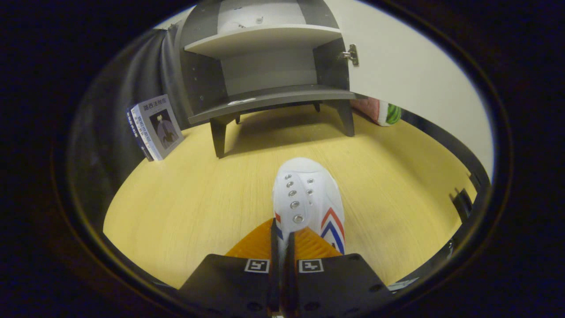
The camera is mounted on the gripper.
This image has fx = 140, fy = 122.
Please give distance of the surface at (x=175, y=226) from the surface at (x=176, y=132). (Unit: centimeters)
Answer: Just about 47.5 centimeters.
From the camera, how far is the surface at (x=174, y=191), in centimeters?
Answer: Close to 23.6 centimeters.
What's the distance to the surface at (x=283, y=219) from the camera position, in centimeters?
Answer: 12.5 centimeters or so.
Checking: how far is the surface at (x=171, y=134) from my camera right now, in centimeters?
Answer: Around 42.0 centimeters.
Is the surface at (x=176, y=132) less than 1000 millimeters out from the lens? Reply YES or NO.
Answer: YES.
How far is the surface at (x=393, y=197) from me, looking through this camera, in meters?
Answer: 0.173 meters from the camera.
